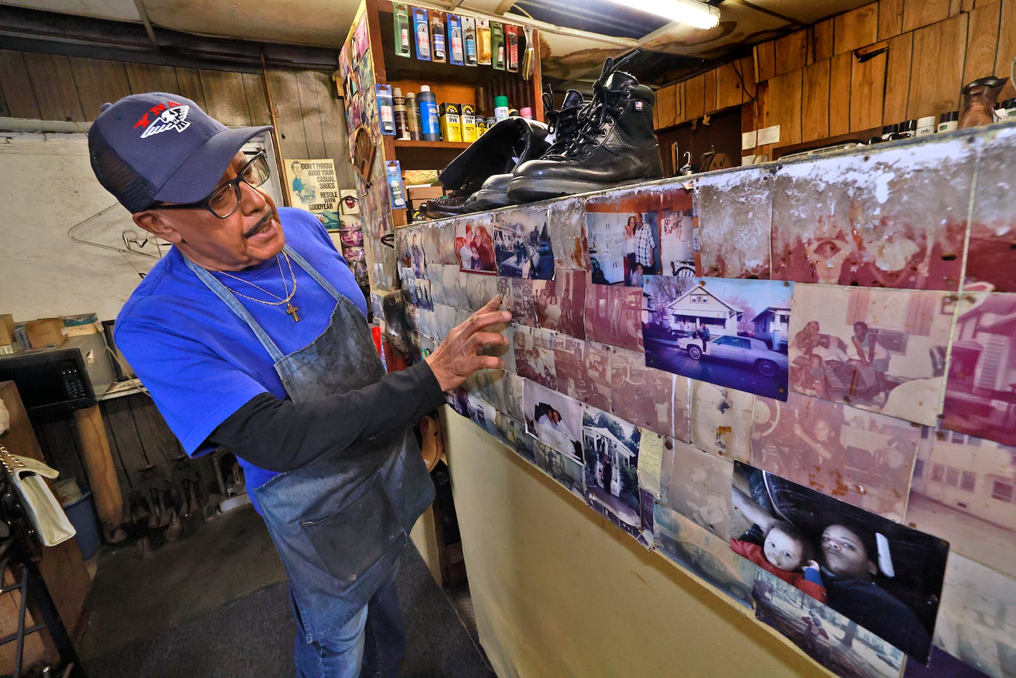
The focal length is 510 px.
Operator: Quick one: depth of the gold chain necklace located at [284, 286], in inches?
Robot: Measured from the camera, the gold chain necklace located at [284, 286] is 31.2 in away.
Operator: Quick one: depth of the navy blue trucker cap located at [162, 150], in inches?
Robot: Measured from the camera, the navy blue trucker cap located at [162, 150] is 25.7 in away.
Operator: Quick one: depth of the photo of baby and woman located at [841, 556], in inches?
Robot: Measured from the camera, the photo of baby and woman located at [841, 556] is 14.8 in away.
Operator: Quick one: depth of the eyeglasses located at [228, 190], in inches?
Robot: Measured from the camera, the eyeglasses located at [228, 190] is 27.4 in away.
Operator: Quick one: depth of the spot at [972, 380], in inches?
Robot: Measured from the camera, the spot at [972, 380] is 12.1 in away.
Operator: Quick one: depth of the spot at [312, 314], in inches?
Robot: Measured from the camera, the spot at [312, 314] is 31.4 in away.
